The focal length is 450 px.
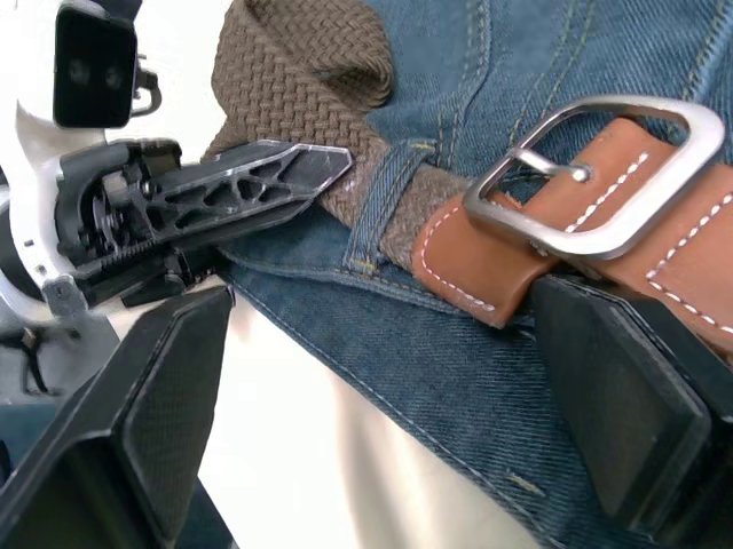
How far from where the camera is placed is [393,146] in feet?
0.481

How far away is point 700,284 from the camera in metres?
0.084

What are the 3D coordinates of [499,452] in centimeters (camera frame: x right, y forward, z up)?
(3.0, 10.0, -4.1)

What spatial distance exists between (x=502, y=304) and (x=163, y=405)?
2.80 inches

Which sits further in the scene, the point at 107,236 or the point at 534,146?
the point at 107,236

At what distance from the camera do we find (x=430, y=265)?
114 mm

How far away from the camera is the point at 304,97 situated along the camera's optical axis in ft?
0.493

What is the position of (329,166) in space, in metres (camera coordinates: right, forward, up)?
(-0.012, 0.146, 0.034)

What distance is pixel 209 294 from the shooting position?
0.309ft

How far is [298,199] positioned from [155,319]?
7.7 centimetres

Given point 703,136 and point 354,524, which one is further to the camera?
point 354,524

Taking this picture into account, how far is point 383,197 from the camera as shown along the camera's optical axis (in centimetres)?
13.9

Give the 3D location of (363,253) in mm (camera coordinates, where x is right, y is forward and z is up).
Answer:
(-1, 141, 5)

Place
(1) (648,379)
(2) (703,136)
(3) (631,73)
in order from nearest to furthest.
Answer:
(1) (648,379)
(2) (703,136)
(3) (631,73)

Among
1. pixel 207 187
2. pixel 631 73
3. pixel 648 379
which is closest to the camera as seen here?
pixel 648 379

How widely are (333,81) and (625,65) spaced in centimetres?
9.7

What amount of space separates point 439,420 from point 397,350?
0.95 inches

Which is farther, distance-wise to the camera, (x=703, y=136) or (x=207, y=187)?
(x=207, y=187)

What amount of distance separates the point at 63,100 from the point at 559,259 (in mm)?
149

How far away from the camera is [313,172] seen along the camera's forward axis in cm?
14.7

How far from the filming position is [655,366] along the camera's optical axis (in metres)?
0.061

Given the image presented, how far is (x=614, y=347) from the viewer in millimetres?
67

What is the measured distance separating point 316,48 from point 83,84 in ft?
0.258
